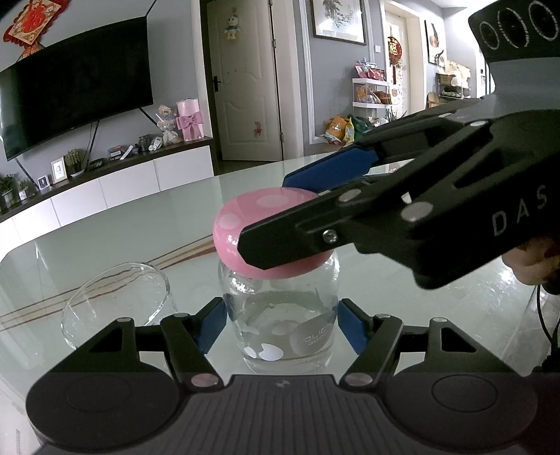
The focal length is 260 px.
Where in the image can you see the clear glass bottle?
(280,315)

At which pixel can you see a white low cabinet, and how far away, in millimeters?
(108, 195), 1354 millimeters

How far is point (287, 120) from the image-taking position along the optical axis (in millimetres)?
2038

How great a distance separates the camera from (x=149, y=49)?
131.0 centimetres

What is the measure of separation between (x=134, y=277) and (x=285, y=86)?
2101 mm

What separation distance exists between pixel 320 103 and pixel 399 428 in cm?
234.4

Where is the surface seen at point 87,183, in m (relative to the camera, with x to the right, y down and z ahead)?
(-1.243, -0.353, 1.248)

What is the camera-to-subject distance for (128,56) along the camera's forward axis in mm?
1212

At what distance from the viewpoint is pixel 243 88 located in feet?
6.681

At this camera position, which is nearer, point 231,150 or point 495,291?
point 495,291

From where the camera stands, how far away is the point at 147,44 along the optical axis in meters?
1.239

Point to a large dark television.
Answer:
(74, 84)

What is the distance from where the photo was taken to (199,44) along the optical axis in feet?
4.844

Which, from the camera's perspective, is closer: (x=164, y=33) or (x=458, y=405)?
(x=458, y=405)

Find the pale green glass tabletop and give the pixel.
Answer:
[123,245]

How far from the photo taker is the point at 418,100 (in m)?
2.471

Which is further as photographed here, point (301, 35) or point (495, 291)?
point (301, 35)

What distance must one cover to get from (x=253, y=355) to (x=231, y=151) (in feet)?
8.270

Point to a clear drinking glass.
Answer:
(116,305)

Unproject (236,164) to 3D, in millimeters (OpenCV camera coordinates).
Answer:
(-459, -706, 2329)

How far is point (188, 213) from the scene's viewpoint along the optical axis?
44.1 centimetres

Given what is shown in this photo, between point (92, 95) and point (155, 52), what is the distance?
553 millimetres
